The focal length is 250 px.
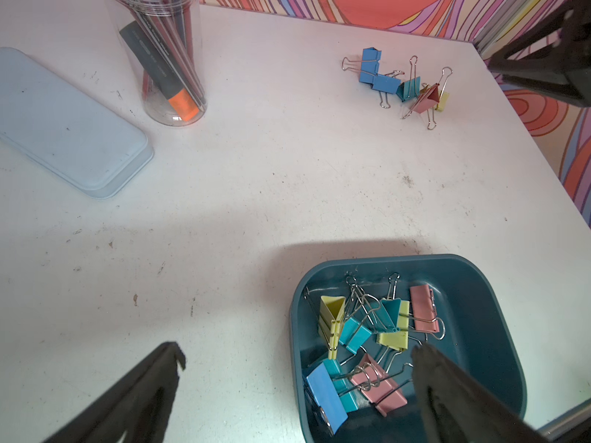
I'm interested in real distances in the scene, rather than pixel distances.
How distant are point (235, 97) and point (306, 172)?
159 millimetres

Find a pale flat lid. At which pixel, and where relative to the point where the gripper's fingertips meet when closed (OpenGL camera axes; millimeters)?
[41,119], offset (-275, 153, -168)

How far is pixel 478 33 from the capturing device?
0.67 m

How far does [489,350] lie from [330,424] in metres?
0.21

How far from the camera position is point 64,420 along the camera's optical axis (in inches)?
8.22

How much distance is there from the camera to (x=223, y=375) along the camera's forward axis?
0.25m

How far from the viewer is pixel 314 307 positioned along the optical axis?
0.953 ft

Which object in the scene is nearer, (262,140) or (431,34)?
(262,140)

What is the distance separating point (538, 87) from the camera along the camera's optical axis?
0.25 meters

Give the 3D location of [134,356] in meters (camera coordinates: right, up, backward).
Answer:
(-0.153, -0.120, -0.236)

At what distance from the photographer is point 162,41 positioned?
0.25 meters

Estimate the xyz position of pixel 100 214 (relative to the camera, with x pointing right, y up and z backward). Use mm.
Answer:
(-217, 8, -274)

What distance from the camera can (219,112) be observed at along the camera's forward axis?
0.36 meters

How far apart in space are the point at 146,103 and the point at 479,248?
532 mm

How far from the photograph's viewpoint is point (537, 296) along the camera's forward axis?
39.0 cm

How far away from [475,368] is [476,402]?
318 millimetres

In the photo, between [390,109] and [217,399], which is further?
[390,109]

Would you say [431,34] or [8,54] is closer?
[8,54]

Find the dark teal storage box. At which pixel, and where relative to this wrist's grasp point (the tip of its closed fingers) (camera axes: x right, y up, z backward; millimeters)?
(475,270), offset (213, -5, -200)
